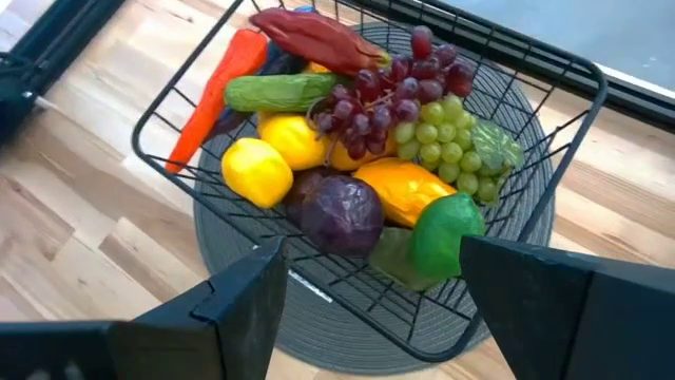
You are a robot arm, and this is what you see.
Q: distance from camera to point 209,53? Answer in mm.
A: approximately 442 mm
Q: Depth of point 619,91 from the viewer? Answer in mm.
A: approximately 332 mm
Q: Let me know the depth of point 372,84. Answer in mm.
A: approximately 271 mm
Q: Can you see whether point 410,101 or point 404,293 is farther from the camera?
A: point 404,293
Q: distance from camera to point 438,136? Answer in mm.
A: approximately 282 mm
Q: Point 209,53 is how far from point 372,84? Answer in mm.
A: approximately 279 mm
